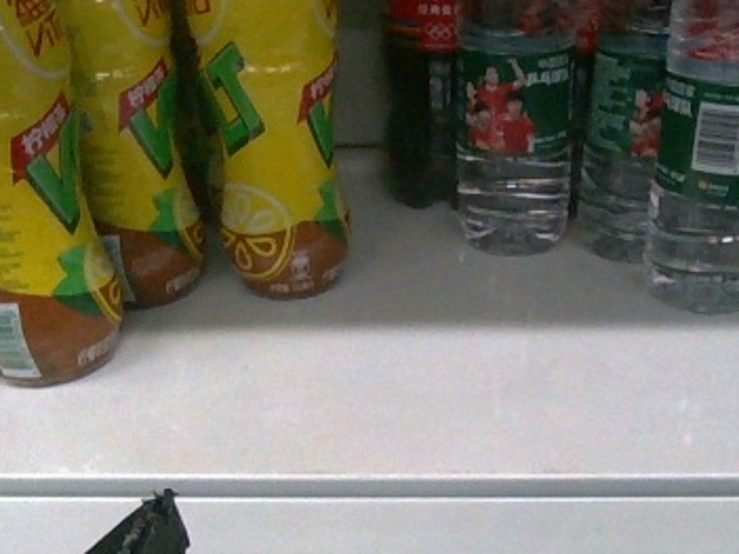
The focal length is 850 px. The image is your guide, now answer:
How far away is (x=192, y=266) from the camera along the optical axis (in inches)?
17.70

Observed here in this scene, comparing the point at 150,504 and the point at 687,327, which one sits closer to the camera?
the point at 150,504

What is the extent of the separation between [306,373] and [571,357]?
122mm

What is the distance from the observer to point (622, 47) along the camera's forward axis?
1.390 ft

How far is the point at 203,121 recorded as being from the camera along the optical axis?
17.09 inches

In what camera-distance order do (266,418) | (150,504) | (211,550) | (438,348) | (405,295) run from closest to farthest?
(150,504)
(211,550)
(266,418)
(438,348)
(405,295)

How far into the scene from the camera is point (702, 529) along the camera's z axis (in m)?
0.304

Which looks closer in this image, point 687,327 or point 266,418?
point 266,418

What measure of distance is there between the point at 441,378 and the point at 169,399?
11.8cm

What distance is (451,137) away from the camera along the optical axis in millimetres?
517

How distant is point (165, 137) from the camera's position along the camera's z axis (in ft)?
1.385

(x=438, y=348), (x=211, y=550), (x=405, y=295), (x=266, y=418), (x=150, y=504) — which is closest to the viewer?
(x=150, y=504)

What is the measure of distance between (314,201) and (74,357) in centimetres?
13.2

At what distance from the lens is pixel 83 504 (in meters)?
0.324

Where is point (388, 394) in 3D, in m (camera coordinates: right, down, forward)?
(0.008, 0.052, 0.366)

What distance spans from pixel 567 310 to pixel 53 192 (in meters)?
0.241

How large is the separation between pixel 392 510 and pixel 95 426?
132 mm

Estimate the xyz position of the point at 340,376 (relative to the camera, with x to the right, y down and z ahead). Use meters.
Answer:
(-0.013, 0.045, 0.382)

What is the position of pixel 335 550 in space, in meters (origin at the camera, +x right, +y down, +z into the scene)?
(-0.013, 0.105, 0.319)

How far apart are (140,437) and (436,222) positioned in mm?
244

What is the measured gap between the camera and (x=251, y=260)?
433 millimetres

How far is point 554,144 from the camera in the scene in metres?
0.452
